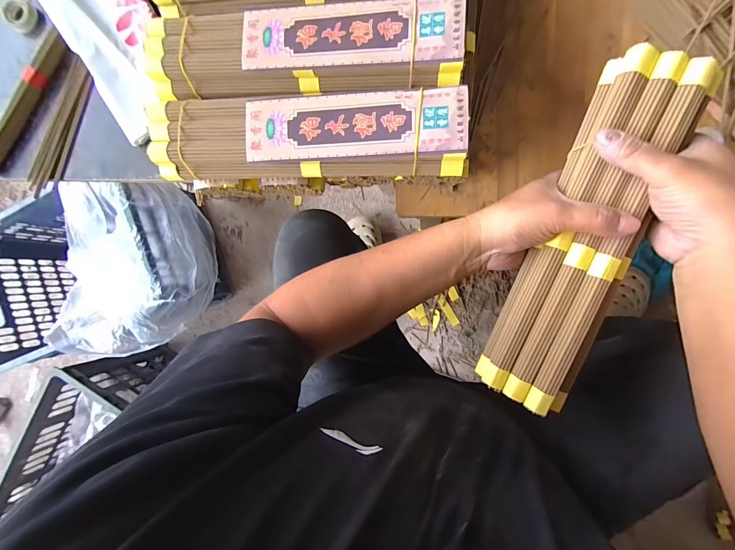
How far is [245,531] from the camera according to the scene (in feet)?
0.526

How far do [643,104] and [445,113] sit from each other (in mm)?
162

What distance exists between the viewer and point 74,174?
0.486 metres

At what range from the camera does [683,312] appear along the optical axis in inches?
10.80

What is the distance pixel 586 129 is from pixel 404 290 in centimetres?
22.4

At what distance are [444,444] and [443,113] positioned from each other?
0.290m

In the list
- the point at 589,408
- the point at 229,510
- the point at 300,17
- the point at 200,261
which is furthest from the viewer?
the point at 200,261

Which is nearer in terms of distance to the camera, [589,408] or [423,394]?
[423,394]

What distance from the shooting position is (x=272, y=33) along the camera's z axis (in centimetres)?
31.8

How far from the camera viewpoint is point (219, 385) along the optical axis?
23.3 centimetres

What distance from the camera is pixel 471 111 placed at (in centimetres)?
42.2

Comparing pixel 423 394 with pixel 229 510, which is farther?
pixel 423 394

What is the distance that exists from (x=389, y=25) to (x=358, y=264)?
22.2 cm

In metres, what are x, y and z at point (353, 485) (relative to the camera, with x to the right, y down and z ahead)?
(-0.009, 0.132, 0.207)

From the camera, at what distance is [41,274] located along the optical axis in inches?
35.31

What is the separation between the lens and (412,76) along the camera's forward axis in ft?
1.043

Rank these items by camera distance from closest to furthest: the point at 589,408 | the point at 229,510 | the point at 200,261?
1. the point at 229,510
2. the point at 589,408
3. the point at 200,261

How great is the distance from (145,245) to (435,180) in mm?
607

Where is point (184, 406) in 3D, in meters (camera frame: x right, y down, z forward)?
(-0.115, 0.083, 0.209)

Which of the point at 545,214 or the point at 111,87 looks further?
the point at 111,87

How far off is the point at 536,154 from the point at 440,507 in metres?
0.386

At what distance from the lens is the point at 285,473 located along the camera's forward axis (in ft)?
0.635

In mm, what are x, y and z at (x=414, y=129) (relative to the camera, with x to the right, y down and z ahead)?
(43, -132, 301)
